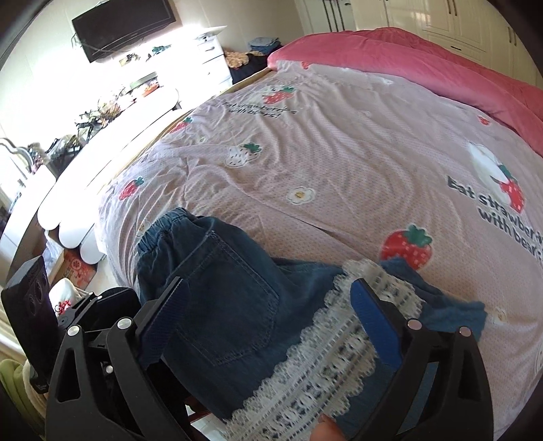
Pixel 390,301 lies at roughly 13 centimeters from the camera.
Pixel 204,76 sits 121 centimeters from the camera.
The range from the camera to pixel 311,272 is 19 centimeters.
In this image, the depth of pixel 158,134 is roughly 57 centimeters.
Pixel 352,241 lies at roughly 21 centimeters from the camera.
The distance from the camera to pixel 104,166 minus the distance to pixel 441,214 comes out to 75 centimeters.
